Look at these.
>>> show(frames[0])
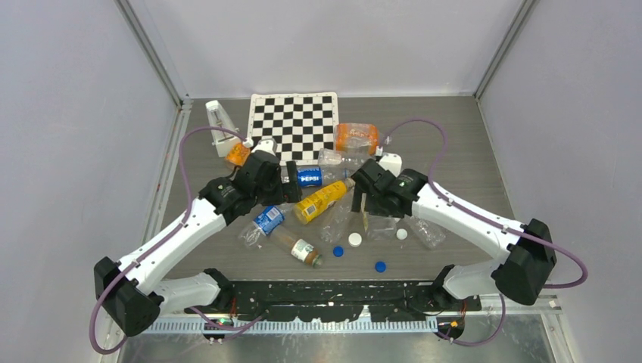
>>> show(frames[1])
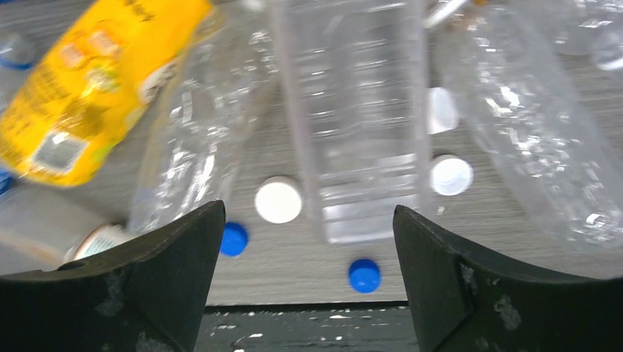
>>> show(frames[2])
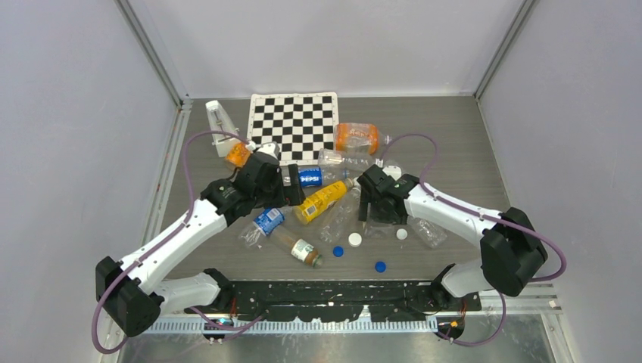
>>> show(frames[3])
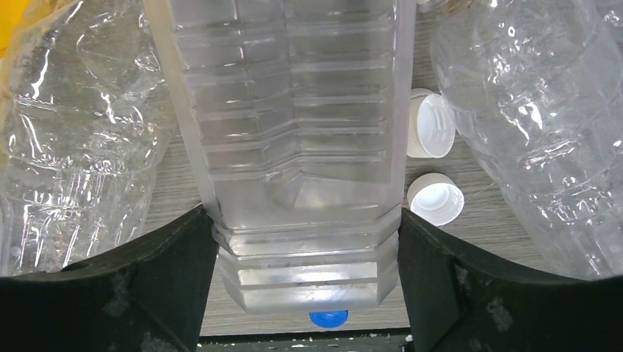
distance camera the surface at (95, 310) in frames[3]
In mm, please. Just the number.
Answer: 63
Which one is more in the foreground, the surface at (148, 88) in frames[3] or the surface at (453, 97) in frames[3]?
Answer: surface at (453, 97) in frames[3]
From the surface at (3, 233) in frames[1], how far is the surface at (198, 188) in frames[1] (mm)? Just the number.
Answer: 179
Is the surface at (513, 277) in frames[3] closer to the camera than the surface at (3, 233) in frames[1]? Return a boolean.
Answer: True
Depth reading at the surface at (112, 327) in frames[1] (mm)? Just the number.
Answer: 70
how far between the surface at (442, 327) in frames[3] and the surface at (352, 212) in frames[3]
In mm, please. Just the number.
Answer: 49
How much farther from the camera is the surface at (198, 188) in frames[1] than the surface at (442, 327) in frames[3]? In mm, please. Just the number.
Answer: 139
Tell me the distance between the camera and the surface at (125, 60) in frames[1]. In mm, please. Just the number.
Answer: 194
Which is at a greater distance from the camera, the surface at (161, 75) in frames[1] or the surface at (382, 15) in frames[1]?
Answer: surface at (161, 75) in frames[1]
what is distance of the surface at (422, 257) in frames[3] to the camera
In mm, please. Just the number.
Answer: 109
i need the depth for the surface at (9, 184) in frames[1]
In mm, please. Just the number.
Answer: 275
